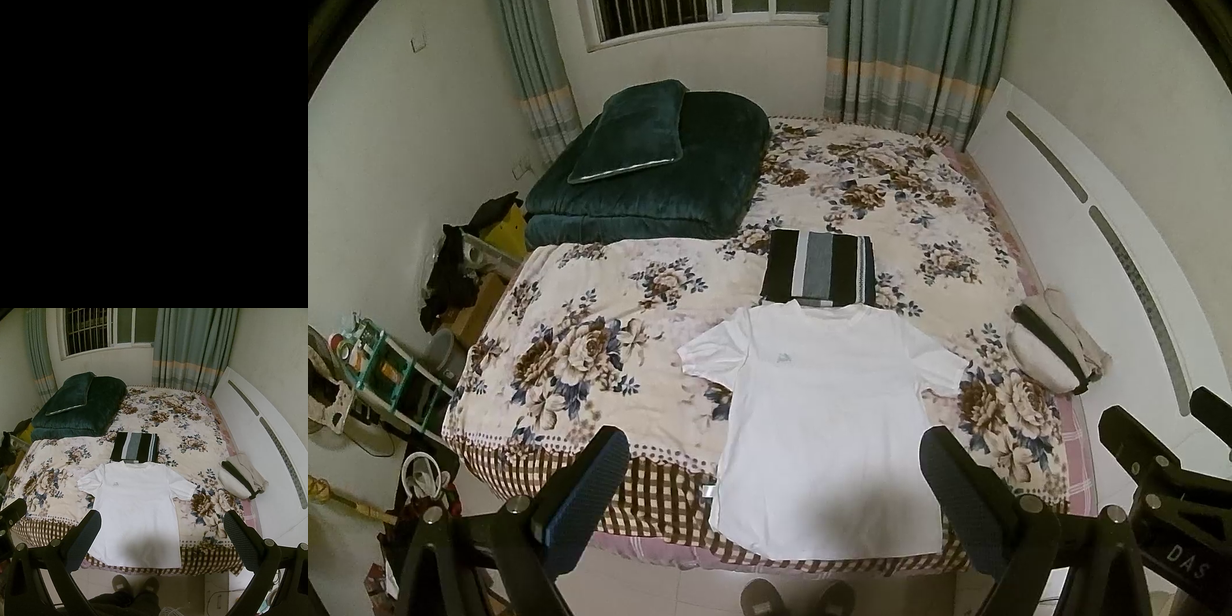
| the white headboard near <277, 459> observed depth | 63.9 centimeters |
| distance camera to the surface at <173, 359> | 140.3 centimeters |
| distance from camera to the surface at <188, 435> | 106.7 centimeters |
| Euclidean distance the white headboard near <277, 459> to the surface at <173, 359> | 150.8 centimeters |
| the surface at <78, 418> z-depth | 97.7 centimeters |
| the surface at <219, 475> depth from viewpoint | 82.6 centimeters |
